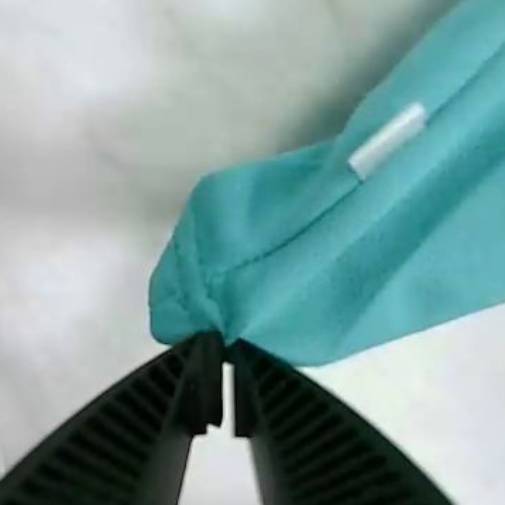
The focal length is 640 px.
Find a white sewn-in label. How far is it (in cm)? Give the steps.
Position in the image: (409, 123)
Opposite edges: (353, 170), (425, 109)
Span in pixels = √((425 - 353)² + (170 - 109)²) = 94 px
Actual span ≈ 2.0 cm
Depth = focal length × actual span / span in pixels = 640 × 2.0 / 94 = 13.6 cm
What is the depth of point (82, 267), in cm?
16.7
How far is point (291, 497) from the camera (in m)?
0.090
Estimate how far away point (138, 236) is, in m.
0.164
